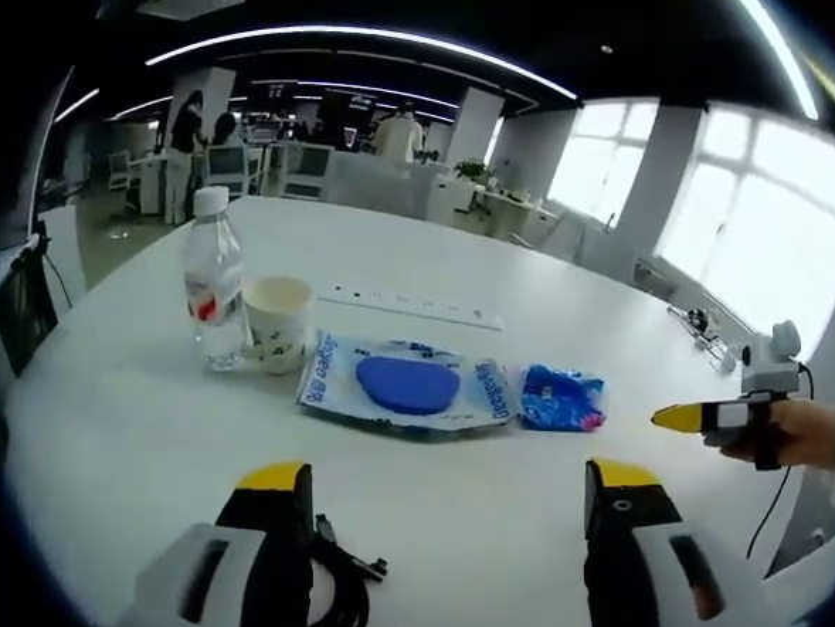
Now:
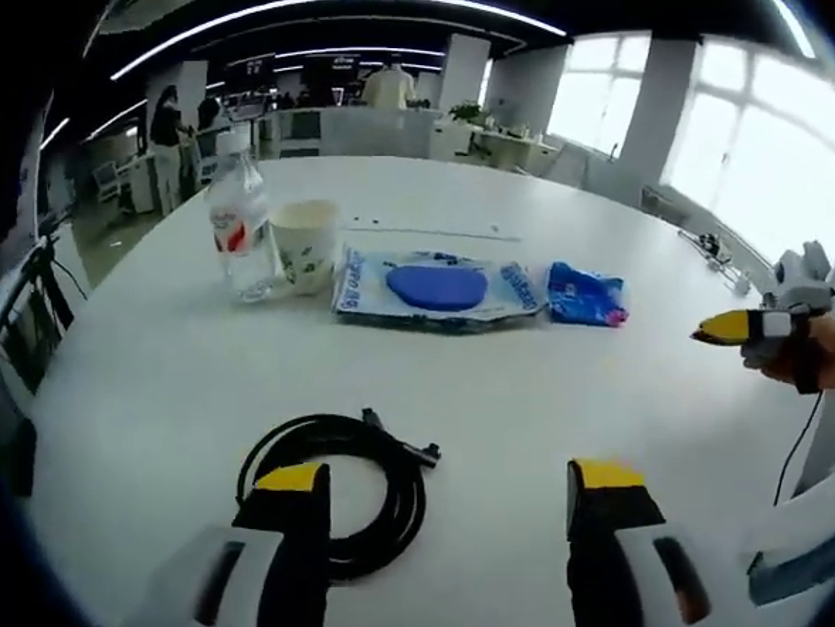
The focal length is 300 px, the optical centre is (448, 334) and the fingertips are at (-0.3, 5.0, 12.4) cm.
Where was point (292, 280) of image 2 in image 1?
[262, 357]
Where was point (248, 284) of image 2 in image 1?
[219, 352]
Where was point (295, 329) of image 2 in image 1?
[258, 415]
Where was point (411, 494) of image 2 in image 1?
[355, 606]
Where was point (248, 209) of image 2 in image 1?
[220, 281]
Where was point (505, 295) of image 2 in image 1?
[477, 399]
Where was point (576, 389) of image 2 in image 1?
[538, 504]
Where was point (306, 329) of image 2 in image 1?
[269, 417]
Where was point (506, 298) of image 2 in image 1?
[478, 403]
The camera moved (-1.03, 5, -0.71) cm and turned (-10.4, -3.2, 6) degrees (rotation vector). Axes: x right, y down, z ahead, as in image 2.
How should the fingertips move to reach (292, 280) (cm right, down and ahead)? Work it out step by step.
In image 1: (262, 357)
Lens distortion: too large to triangulate
Estimated depth ≈ 27.0 cm
Right of the camera ≈ -15.7 cm
Down from the camera ≈ -5.5 cm
Offset = (right, down, depth) - fingertips = (-15.7, -5.5, 27.0) - (-0.3, 5.0, 12.4) = (-15.4, -10.5, 14.6) cm
Is that point where the fingertips would close? no
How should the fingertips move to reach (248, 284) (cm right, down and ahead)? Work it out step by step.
In image 1: (219, 352)
Lens distortion: too large to triangulate
Estimated depth ≈ 24.9 cm
Right of the camera ≈ -20.0 cm
Down from the camera ≈ -5.0 cm
Offset = (right, down, depth) - fingertips = (-20.0, -5.0, 24.9) - (-0.3, 5.0, 12.4) = (-19.7, -10.0, 12.5) cm
Is that point where the fingertips would close? no
